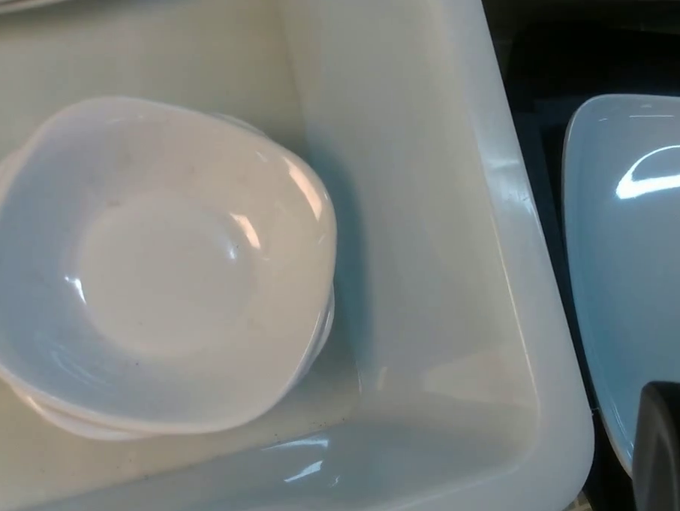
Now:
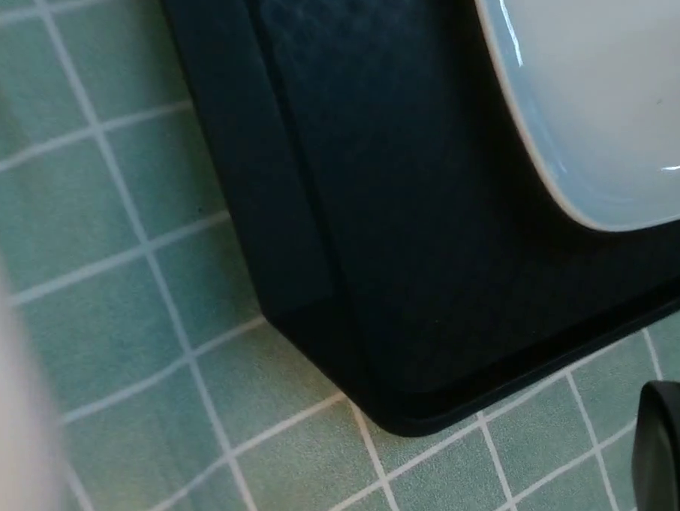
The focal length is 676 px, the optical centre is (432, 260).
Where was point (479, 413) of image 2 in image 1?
out of view
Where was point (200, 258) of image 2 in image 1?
hidden
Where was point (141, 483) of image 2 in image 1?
out of view
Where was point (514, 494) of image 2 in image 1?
out of view
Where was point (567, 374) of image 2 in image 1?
out of view
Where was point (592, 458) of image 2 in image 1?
out of view
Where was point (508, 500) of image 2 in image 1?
out of view
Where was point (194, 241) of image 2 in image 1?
hidden
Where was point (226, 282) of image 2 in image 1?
hidden
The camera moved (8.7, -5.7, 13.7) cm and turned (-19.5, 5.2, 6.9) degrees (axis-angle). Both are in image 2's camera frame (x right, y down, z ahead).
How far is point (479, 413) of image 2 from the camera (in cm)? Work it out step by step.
Same point in image 1: out of view, so can't triangulate
Estimated depth ≈ 29.2 cm
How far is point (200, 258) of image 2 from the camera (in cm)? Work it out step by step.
Same point in image 1: hidden, so can't triangulate
Estimated depth ≈ 23.9 cm
